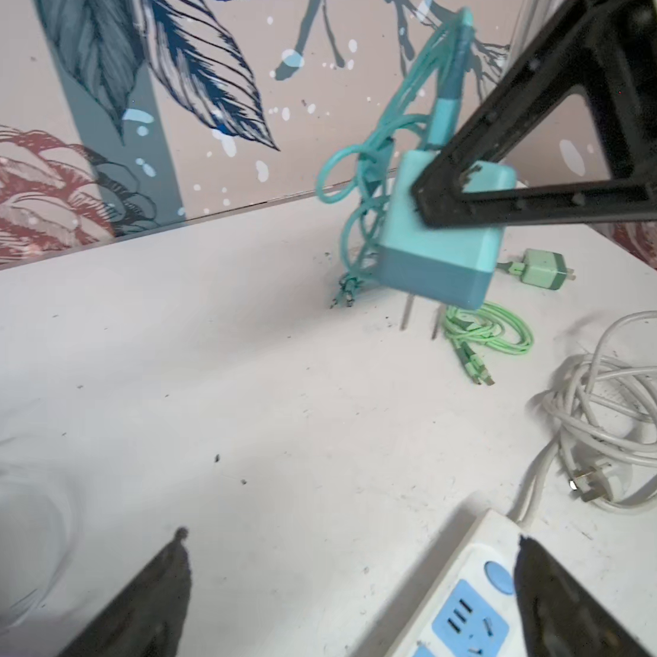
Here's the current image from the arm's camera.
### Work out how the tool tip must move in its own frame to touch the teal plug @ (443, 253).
right 0.032 m, up 0.048 m, forward 0.069 m

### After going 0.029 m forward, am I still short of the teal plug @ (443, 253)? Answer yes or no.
yes

